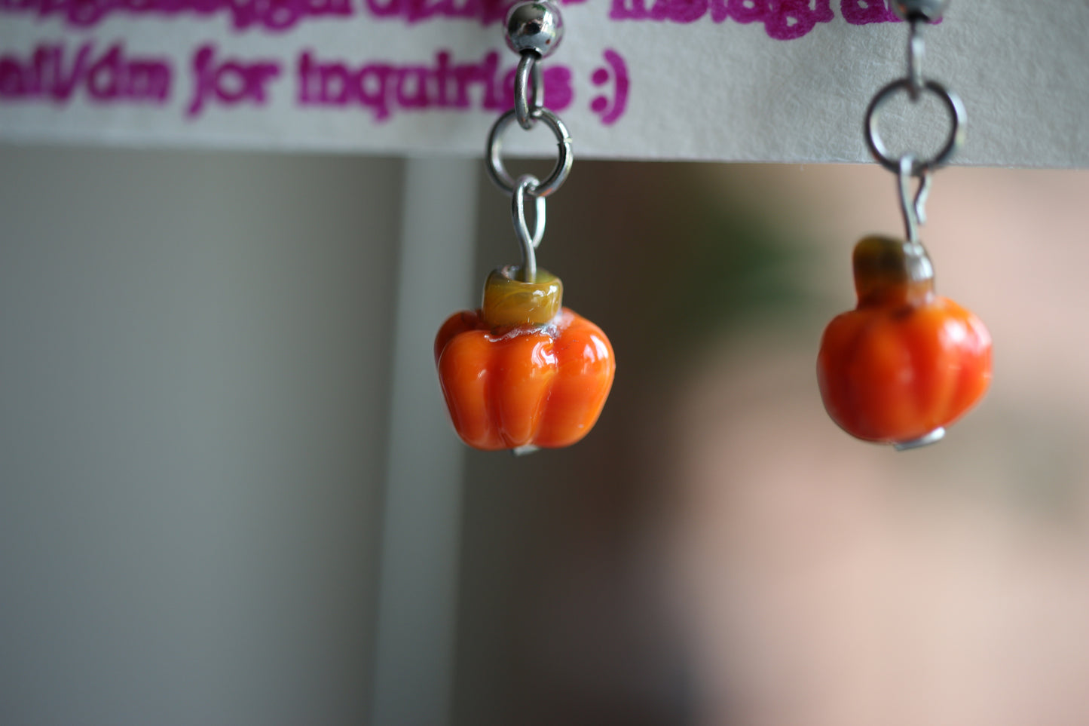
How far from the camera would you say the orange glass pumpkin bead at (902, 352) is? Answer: The estimated depth of the orange glass pumpkin bead at (902, 352) from the camera is 2.4 inches.
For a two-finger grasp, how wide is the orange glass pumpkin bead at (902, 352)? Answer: The real width of the orange glass pumpkin bead at (902, 352) is roughly 0.4 inches.
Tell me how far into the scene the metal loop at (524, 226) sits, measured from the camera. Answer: The depth at the metal loop at (524, 226) is 2.7 inches.
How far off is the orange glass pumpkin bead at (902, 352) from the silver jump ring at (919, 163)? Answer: As the crow flies, the silver jump ring at (919, 163) to the orange glass pumpkin bead at (902, 352) is 0.5 inches.
